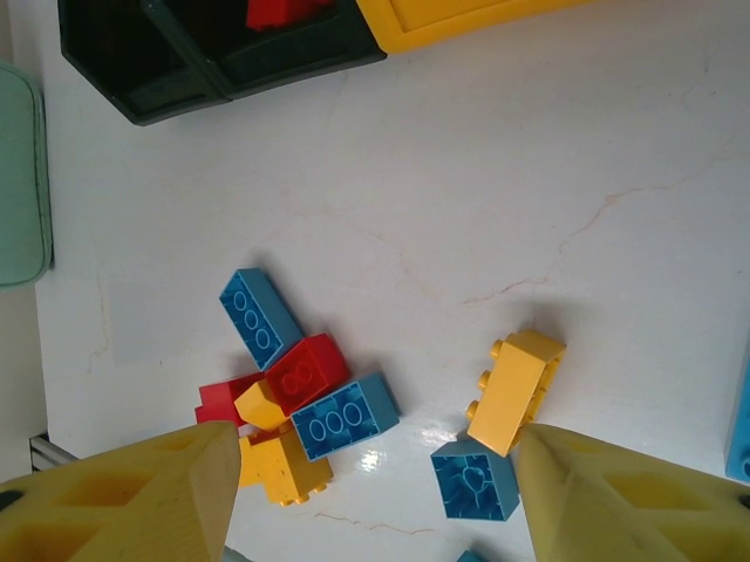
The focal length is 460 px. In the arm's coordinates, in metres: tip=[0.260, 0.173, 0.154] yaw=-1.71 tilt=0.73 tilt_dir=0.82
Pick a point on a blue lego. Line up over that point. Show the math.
Blue lego: at (477, 482)
Spot straight below the gripper: (552, 344)
Offset right in the picture ≈ -0.034 m
Offset up in the picture ≈ -0.074 m
Picture right, in the arm's axes = (cos(yaw), sin(yaw)) = (cos(-1.71), sin(-1.71)) = (-0.139, -0.990)
Picture up, in the arm's axes = (-sin(yaw), cos(yaw)) = (0.990, -0.139)
Move = offset right × picture right + offset up × picture up = -0.034 × (-0.139, -0.990) + (-0.074) × (0.990, -0.139) = (-0.069, 0.044) m
Goal = tip + move = (0.260, 0.173) + (-0.069, 0.044) = (0.191, 0.217) m
Length of the move = √((-0.069)² + 0.044²) = 0.082 m
Lined up before moving (within 0.02 m)? 0.082 ≥ 0.02, so no
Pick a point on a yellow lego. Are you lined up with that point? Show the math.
Yellow lego: at (527, 360)
Spot straight below the gripper: (552, 344)
Offset right in the picture ≈ -0.005 m
Offset up in the picture ≈ -0.005 m
Picture right, in the arm's axes = (cos(yaw), sin(yaw)) = (cos(-1.71), sin(-1.71)) = (-0.139, -0.990)
Picture up, in the arm's axes = (-sin(yaw), cos(yaw)) = (0.990, -0.139)
Move = offset right × picture right + offset up × picture up = -0.005 × (-0.139, -0.990) + (-0.005) × (0.990, -0.139) = (-0.004, 0.006) m
Goal = tip + move = (0.260, 0.173) + (-0.004, 0.006) = (0.256, 0.179) m
Length of the move = √((-0.004)² + 0.006²) = 0.007 m
Lined up (within 0.02 m)? 0.007 < 0.02, so yes
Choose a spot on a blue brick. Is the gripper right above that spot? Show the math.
Blue brick: at (256, 309)
Spot straight below the gripper: (552, 344)
Offset right in the picture ≈ -0.189 m
Offset up in the picture ≈ 0.000 m
Picture right, in the arm's axes = (cos(yaw), sin(yaw)) = (cos(-1.71), sin(-1.71)) = (-0.139, -0.990)
Picture up, in the arm's axes = (-sin(yaw), cos(yaw)) = (0.990, -0.139)
Move = offset right × picture right + offset up × picture up = -0.189 × (-0.139, -0.990) + 0.000 × (0.990, -0.139) = (0.026, 0.187) m
Goal = tip + move = (0.260, 0.173) + (0.026, 0.187) = (0.286, 0.360) m
Length of the move = √(0.026² + 0.187²) = 0.189 m
Lined up (within 0.02 m)? 0.189 ≥ 0.02, so no
